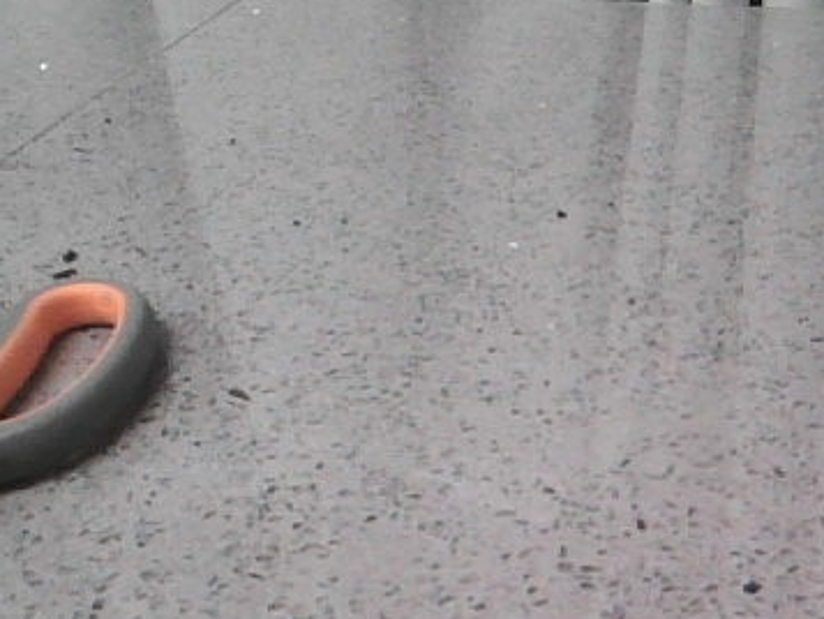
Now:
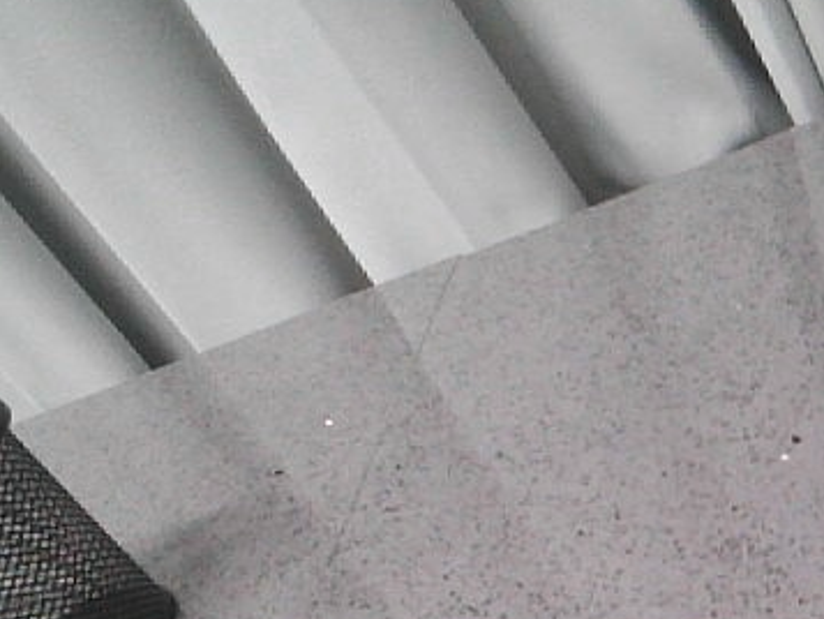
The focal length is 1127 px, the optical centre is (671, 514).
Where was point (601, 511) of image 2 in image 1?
[328, 213]
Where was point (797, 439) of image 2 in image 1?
[562, 215]
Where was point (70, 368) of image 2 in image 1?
out of view
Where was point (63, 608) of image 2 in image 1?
out of view
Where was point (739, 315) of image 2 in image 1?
[541, 113]
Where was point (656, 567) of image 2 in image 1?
[371, 269]
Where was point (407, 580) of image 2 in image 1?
[73, 210]
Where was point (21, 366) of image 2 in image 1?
out of view
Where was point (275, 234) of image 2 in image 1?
out of view
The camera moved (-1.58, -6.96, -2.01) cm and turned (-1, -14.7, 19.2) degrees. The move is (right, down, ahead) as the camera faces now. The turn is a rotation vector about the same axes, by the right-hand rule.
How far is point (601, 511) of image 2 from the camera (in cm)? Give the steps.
Match in image 1: (328, 213)
Lens distortion: small
Without the rotation = (328, 213) rotated by (1, 14.7, -19.2) degrees = (543, 285)
Disparity in y = 285 - 511 = -226 px
Pixels from centre = 285 - 514 = -229 px
Depth = (focal length × move down - pixels from centre × move ahead) / disparity = (1127 × (-6.96) - (-229) × (-2.01)) / (-226) = (-7843.92 - 460.29) / (-226) = -8304.21 / (-226) = 36.7 cm
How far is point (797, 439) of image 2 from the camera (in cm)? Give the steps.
Match in image 1: (562, 215)
Lens distortion: small
Without the rotation = (562, 215) rotated by (1, 14.7, -19.2) degrees = (751, 200)
Disparity in y = 200 - 439 = -239 px
Pixels from centre = 200 - 514 = -314 px
Depth = (focal length × move down - pixels from centre × move ahead) / disparity = (1127 × (-6.96) - (-314) × (-2.01)) / (-239) = (-7843.92 - 631.14) / (-239) = -8475.06 / (-239) = 35.5 cm
